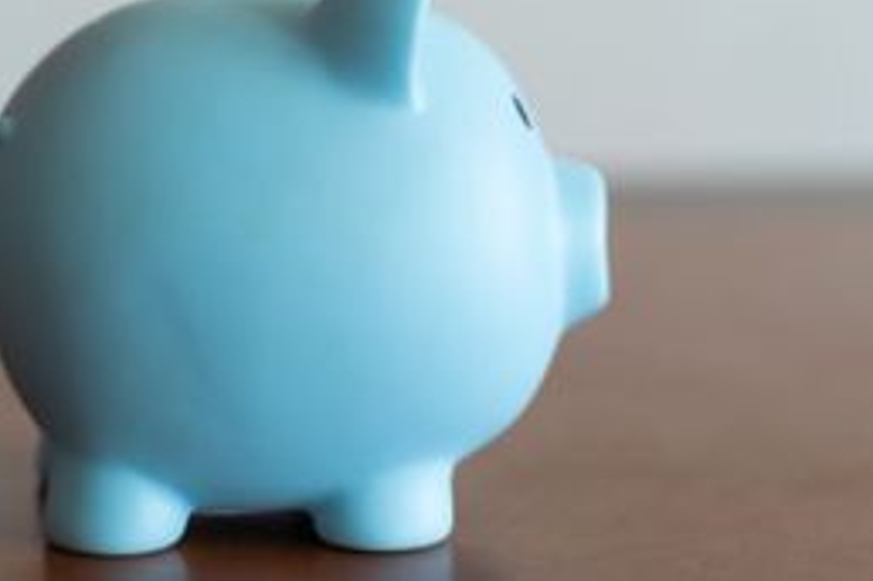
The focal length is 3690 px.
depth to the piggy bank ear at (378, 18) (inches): 24.2
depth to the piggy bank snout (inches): 25.0
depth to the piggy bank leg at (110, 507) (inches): 24.5
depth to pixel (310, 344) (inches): 23.9
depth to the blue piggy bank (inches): 23.9
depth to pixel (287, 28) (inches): 24.8
